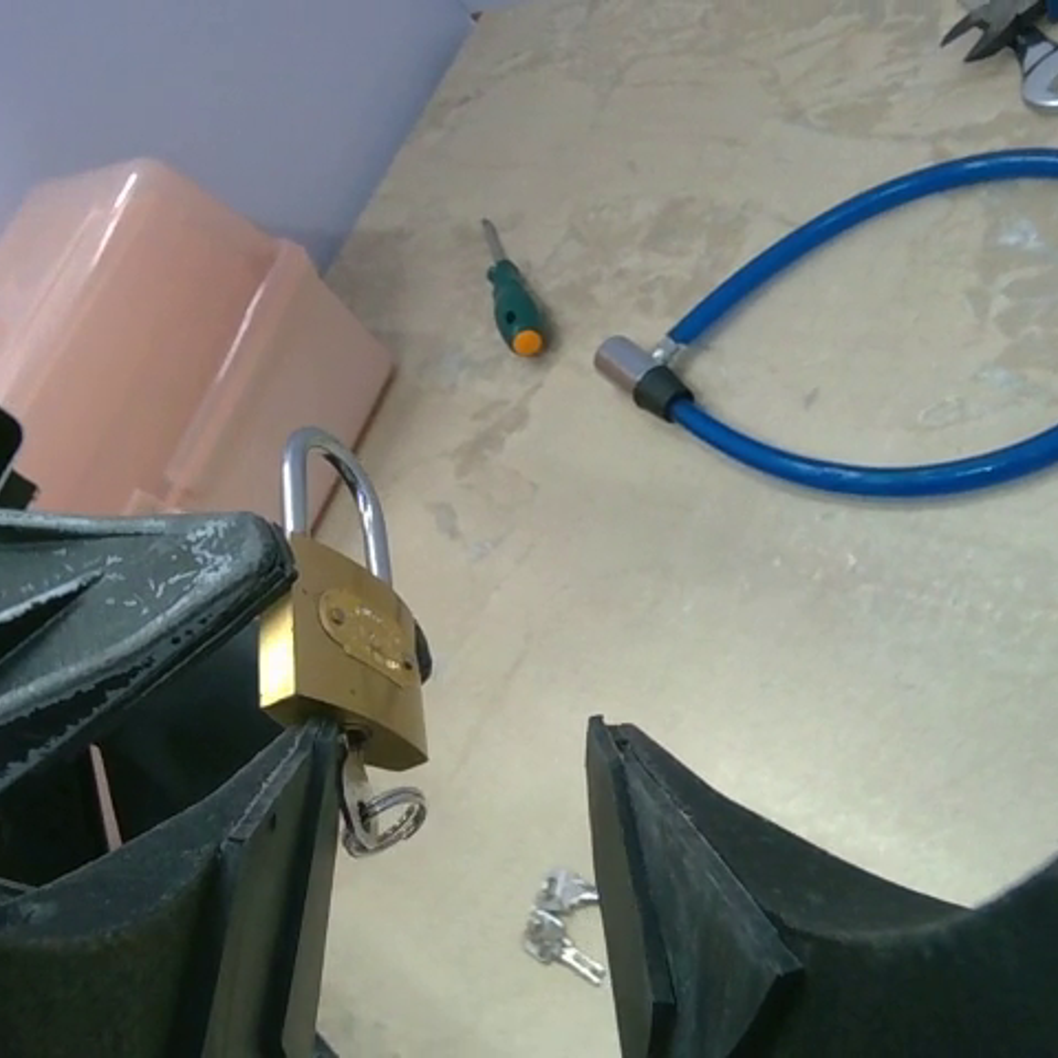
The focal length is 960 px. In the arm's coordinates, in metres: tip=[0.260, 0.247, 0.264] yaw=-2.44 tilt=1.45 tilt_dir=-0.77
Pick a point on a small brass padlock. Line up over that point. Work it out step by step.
Small brass padlock: at (342, 673)
Where the gripper would land: (950, 959)
Gap right in the image ≈ -0.018 m
Gap up in the image ≈ 0.008 m
Image right, in the arm's axes = (cos(yaw), sin(yaw)) = (cos(-2.44), sin(-2.44)) = (-0.764, -0.645)
Image up, in the arm's axes = (-sin(yaw), cos(yaw)) = (0.645, -0.764)
Move = gap right × image right + gap up × image up = -0.018 × (-0.764, -0.645) + 0.008 × (0.645, -0.764) = (0.019, 0.005) m
New position = tip + move = (0.260, 0.247) + (0.019, 0.005) = (0.279, 0.252) m
Distance to move = √(0.019² + 0.005²) = 0.01965 m
Lined up before the move (within 0.02 m)? 0.01965 < 0.02, so yes
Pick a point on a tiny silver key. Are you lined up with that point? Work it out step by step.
Tiny silver key: at (543, 937)
Where the gripper would land: (950, 959)
Gap right in the image ≈ -0.158 m
Gap up in the image ≈ 0.029 m
Image right, in the arm's axes = (cos(yaw), sin(yaw)) = (cos(-2.44), sin(-2.44)) = (-0.764, -0.645)
Image up, in the arm's axes = (-sin(yaw), cos(yaw)) = (0.645, -0.764)
Move = gap right × image right + gap up × image up = -0.158 × (-0.764, -0.645) + 0.029 × (0.645, -0.764) = (0.139, 0.080) m
New position = tip + move = (0.260, 0.247) + (0.139, 0.080) = (0.399, 0.327) m
Distance to move = √(0.139² + 0.080²) = 0.160 m
Lined up (within 0.02 m)? 0.160 ≥ 0.02, so no
